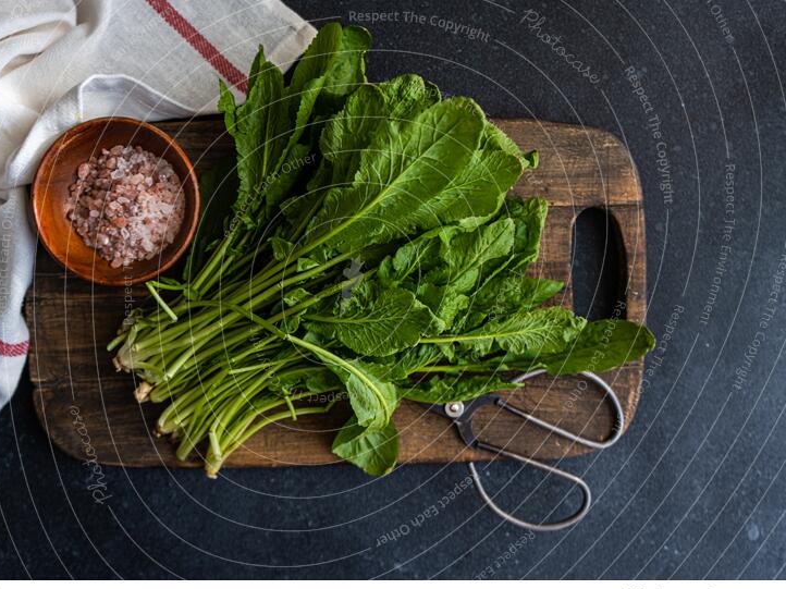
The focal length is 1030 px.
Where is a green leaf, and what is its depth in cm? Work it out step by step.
Pixel: (400, 178)
Endpoints: (328, 245), (476, 106)
Apparent size = √((476 − 328)² + (245 − 106)²) = 203 px
Physical size ≈ 11.3 cm
Depth = focal length × physical size / apparent size = 1030 × 11.3 / 203 = 57.3 cm
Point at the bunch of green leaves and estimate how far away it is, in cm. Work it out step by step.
Pixel: (358, 268)
Endpoints: (123, 368), (537, 198)
Apparent size = √((537 − 123)² + (368 − 198)²) = 448 px
Physical size ≈ 26.7 cm
Depth = focal length × physical size / apparent size = 1030 × 26.7 / 448 = 61.4 cm
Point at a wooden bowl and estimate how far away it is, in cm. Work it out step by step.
Pixel: (66, 175)
Endpoints: (103, 282), (108, 117)
Apparent size = √((108 − 103)² + (282 − 117)²) = 165 px
Physical size ≈ 10.1 cm
Depth = focal length × physical size / apparent size = 1030 × 10.1 / 165 = 63.0 cm
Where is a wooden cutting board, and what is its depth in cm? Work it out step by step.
Pixel: (427, 436)
Endpoints: (35, 392), (645, 270)
Apparent size = √((645 − 35)² + (392 − 270)²) = 622 px
Physical size ≈ 40.2 cm
Depth = focal length × physical size / apparent size = 1030 × 40.2 / 622 = 66.6 cm
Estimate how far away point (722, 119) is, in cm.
71.8
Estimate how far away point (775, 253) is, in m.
0.72
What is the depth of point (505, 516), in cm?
69.0
